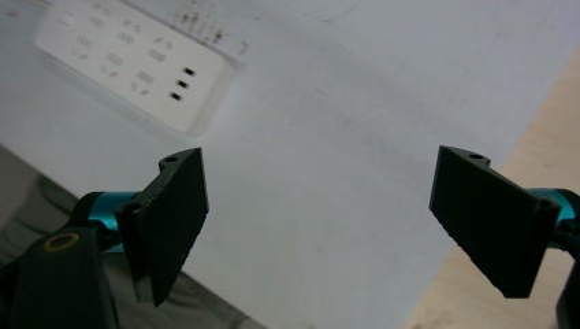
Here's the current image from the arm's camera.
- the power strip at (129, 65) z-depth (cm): 30.6
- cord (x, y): no cord in view
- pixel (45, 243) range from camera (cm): 6.2
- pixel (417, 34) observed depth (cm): 28.9
